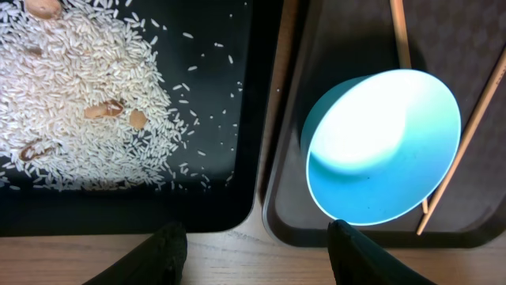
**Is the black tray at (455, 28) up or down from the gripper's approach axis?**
Up

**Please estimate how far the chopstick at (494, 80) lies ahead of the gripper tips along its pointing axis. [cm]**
Approx. 16 centimetres

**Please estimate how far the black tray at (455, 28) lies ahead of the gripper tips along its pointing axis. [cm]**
Approx. 16 centimetres

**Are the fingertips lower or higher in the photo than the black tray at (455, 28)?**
Lower

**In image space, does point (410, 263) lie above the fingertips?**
No

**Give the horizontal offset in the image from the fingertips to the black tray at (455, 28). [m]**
Right 0.16 metres

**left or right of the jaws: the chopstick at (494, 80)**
Right

